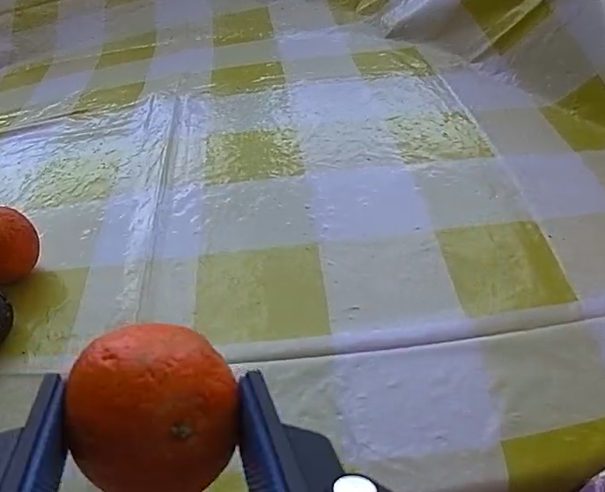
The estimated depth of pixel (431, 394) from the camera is 19.4 centimetres.
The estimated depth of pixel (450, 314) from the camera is 22.1 centimetres.
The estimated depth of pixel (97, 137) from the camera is 35.7 centimetres.
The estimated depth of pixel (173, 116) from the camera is 36.6 centimetres.
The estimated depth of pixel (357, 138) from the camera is 32.7 centimetres.
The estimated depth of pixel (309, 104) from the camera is 36.4 centimetres.
